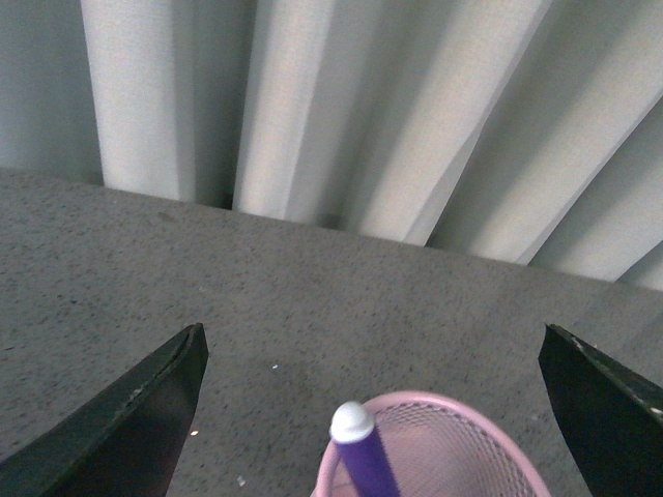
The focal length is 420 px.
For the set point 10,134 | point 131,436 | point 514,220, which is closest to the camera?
point 131,436

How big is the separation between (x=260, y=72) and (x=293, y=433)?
0.839 ft

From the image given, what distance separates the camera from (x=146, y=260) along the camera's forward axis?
0.317 m

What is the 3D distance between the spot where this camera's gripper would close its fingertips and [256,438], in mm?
167

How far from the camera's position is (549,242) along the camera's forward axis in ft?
1.573

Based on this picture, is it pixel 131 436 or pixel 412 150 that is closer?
pixel 131 436

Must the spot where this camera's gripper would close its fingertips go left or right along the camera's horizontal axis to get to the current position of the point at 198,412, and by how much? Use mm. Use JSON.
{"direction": "left", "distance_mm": 86}

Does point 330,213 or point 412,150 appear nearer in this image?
point 412,150

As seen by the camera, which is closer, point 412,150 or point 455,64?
point 455,64

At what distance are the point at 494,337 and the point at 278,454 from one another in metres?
0.219

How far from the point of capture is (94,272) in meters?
0.295

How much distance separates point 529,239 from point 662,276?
0.202 m

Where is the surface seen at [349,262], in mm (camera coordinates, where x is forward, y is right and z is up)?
(382, 17, -7)

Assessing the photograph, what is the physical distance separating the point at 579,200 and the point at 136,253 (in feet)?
1.438

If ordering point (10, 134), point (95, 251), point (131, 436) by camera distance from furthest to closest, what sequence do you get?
point (10, 134), point (95, 251), point (131, 436)

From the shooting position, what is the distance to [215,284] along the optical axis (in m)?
0.318

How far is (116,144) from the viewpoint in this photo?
342mm

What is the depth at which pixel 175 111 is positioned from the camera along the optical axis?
317 mm

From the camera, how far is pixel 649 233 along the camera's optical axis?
0.435 m

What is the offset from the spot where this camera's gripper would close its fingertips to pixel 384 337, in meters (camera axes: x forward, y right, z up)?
(0.223, 0.033, -0.043)

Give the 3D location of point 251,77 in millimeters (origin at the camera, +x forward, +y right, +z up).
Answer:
(325, -63, 140)

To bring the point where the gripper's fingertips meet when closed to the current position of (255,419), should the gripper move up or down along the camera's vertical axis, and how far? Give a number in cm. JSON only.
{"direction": "down", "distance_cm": 7.7}

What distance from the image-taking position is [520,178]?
0.398 metres

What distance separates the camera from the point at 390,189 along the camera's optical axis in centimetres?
39.6

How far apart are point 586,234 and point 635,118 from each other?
161 mm

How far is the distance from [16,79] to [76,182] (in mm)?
87

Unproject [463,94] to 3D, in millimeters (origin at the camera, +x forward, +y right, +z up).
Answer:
(318, 102, 124)
